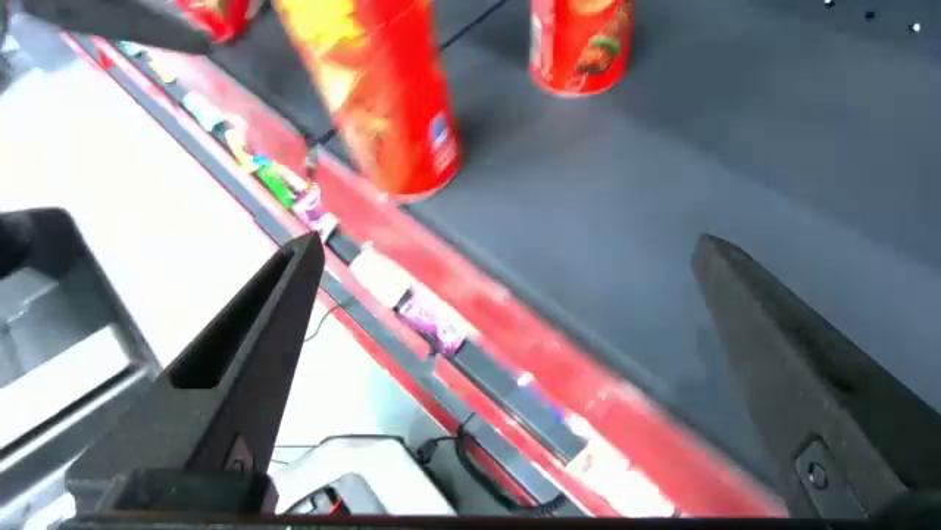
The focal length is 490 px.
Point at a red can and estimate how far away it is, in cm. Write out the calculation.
Position in the image: (582, 28)
Endpoints: (531, 47), (630, 47)
Span in the image = 630 - 531 = 99 px
True span ≈ 6.2 cm
Distance = focal length · true span / span in the image = 490 · 6.2 / 99 = 30.7 cm
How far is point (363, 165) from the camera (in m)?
0.28
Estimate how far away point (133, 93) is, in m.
1.75
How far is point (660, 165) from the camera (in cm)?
29.2
